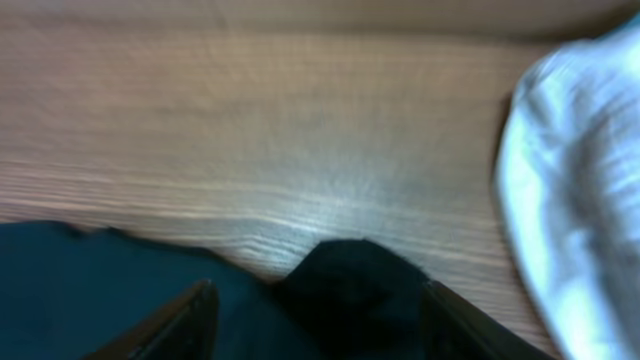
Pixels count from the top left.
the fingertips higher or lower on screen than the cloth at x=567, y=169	Lower.
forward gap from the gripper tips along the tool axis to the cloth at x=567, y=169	9.6 centimetres.
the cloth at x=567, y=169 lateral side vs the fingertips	Right.
